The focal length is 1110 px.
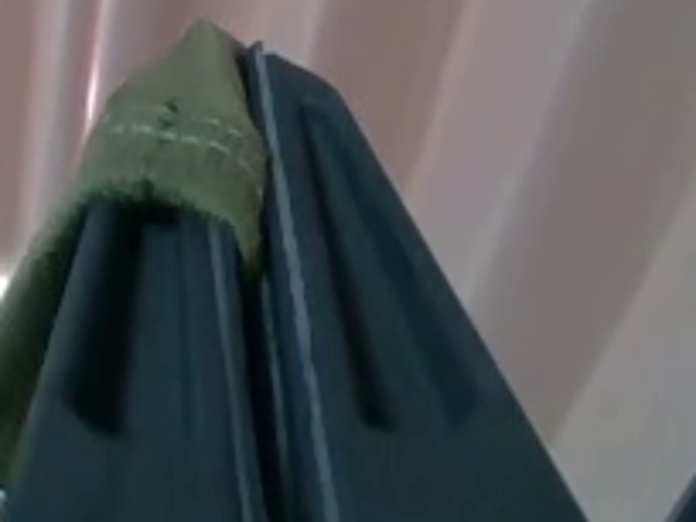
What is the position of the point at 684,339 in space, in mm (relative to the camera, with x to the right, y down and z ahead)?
(247, 56, 907)

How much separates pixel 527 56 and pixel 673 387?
294mm

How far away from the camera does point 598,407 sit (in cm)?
97.6

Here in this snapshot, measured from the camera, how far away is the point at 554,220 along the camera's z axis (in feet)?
2.93

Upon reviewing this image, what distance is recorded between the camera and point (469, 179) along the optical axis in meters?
0.91

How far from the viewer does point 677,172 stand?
826 mm

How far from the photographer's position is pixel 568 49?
0.81 m

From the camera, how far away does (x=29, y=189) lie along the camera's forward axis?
1095 mm

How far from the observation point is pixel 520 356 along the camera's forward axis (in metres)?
0.98

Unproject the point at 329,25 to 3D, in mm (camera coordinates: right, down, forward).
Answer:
(-15, -181, 852)

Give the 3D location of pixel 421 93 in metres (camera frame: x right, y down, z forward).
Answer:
(0.054, -0.129, 0.868)

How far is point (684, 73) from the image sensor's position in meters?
0.78

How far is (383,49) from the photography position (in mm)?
845
